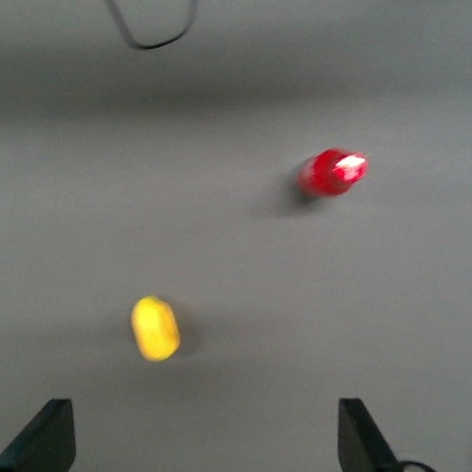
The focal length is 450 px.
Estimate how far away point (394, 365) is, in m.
0.62
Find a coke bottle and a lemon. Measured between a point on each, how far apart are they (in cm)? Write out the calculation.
Coke bottle: pixel (331, 171), depth ≈ 42.4 cm
Lemon: pixel (155, 326), depth ≈ 56.8 cm
Offset across the image ≈ 25.4 cm
Depth offset = 56.8 - 42.4 = 14.4 cm
Total distance = sqrt(offset across the image^2 + depth offset^2) = sqrt(25.4^2 + 14.4^2) = 29.2 cm
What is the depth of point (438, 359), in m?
0.62
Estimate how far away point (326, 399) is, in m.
0.63
